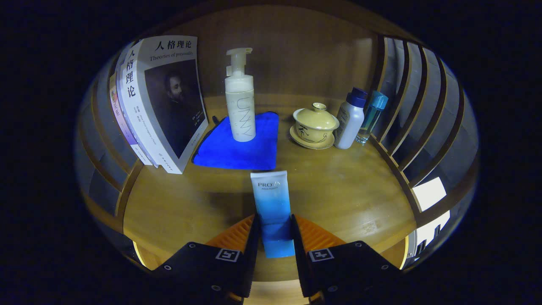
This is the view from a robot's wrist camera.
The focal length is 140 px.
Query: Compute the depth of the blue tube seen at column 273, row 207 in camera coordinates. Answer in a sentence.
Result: The image puts the blue tube seen at column 273, row 207 at a depth of 119 millimeters.
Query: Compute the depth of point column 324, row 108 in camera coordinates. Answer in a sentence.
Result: The image puts point column 324, row 108 at a depth of 207 millimeters.
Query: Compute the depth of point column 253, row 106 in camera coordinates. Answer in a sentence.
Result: The image puts point column 253, row 106 at a depth of 196 millimeters.
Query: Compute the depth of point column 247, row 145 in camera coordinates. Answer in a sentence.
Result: The image puts point column 247, row 145 at a depth of 220 millimeters.
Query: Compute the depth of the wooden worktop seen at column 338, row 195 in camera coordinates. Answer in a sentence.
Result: The image puts the wooden worktop seen at column 338, row 195 at a depth of 180 millimeters.
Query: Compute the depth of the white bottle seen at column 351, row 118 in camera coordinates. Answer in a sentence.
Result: The image puts the white bottle seen at column 351, row 118 at a depth of 196 millimeters.
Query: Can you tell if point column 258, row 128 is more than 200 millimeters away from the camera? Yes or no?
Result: Yes
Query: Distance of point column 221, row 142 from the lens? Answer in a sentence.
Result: The camera depth at point column 221, row 142 is 218 millimeters.
